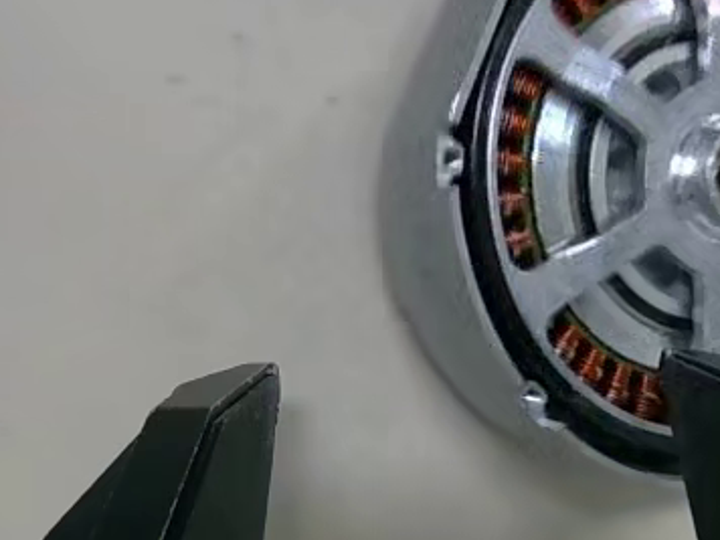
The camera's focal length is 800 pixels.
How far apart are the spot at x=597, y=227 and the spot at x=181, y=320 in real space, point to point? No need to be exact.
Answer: The distance is about 65 millimeters.
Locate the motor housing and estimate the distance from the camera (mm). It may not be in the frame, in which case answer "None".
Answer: x=672, y=176, 125 millimeters
